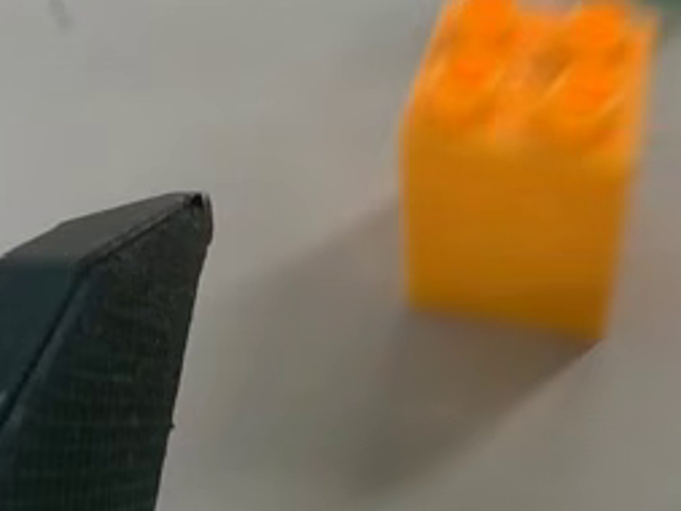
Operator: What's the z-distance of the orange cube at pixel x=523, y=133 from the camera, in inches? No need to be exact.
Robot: 6
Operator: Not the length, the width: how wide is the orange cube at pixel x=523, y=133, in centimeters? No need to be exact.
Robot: 3
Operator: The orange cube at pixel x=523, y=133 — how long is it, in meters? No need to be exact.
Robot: 0.05
